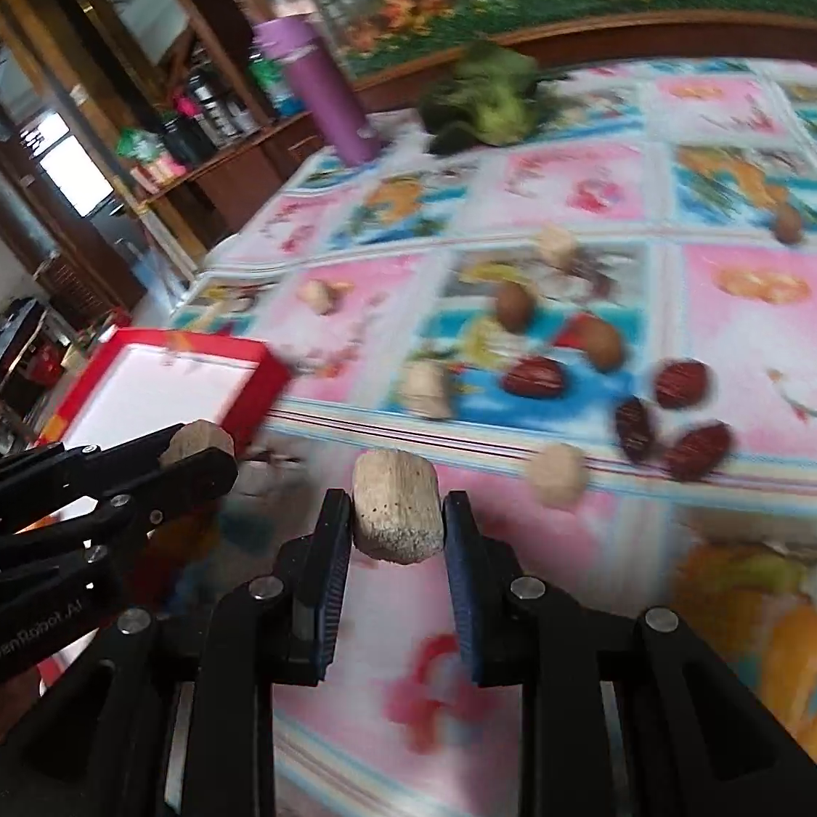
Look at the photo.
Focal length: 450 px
width (the beige chunk at [395, 486]): 2.2 cm
viewer distance to the beige chunk at [395, 486]: 11.4 cm
